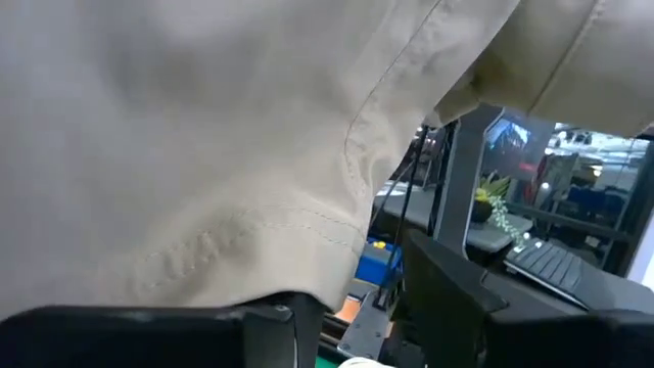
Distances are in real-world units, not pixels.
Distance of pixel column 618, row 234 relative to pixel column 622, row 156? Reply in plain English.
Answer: About 24.1 inches, straight-line.
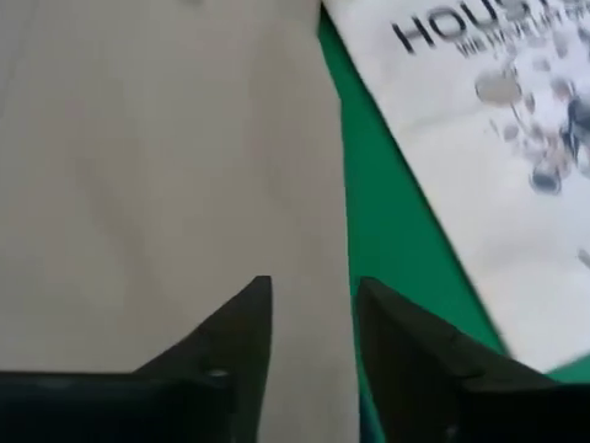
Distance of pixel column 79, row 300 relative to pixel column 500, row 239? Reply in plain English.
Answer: About 10.8 inches, straight-line.
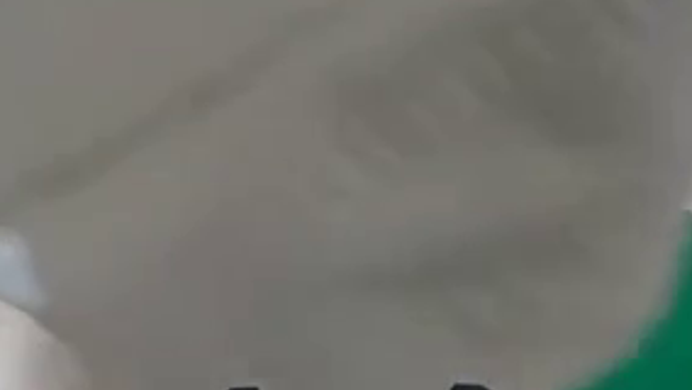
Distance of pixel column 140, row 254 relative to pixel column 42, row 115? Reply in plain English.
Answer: About 1.4 inches, straight-line.
